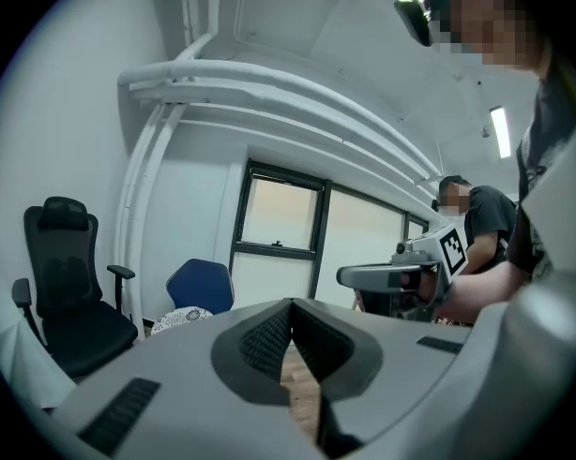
how about the cushion seen at x=181, y=319, is it farther than 1 foot from the camera
(Y/N)
Answer:
Y
What's the distance from my viewpoint to point x=279, y=224?
Answer:
5.1 feet.
At what distance from the camera does the blue chair seen at x=202, y=286 appear?
Answer:
The depth is 2.7 feet.
depth check: point x=192, y=211 vs point x=355, y=166, which is farther
Answer:
My answer is point x=355, y=166.
